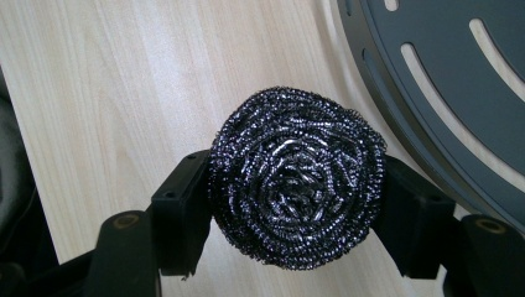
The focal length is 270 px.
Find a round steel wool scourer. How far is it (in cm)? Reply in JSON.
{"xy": [297, 151], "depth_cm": 6.6}
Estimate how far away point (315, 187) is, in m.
0.065
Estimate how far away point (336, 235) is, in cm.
6.7
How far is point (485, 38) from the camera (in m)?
0.157
